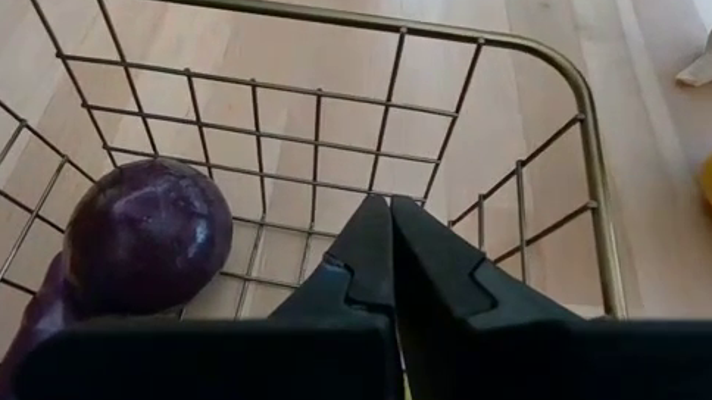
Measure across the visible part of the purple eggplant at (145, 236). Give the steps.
Actual size ≈ 6.5 cm
Opposite edges: (64, 239), (231, 234)
Size in the image = √((231 − 64)² + (239 − 234)²) = 167 px
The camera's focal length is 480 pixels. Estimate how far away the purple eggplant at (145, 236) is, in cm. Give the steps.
Distance from the camera = focal length × actual size / size in the image = 480 × 6.5 / 167 = 18.7 cm
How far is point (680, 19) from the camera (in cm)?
34.5
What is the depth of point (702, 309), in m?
0.23
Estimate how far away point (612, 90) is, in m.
0.30
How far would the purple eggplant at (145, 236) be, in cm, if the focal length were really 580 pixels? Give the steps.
Distance from the camera = focal length × actual size / size in the image = 580 × 6.5 / 167 = 22.6 cm
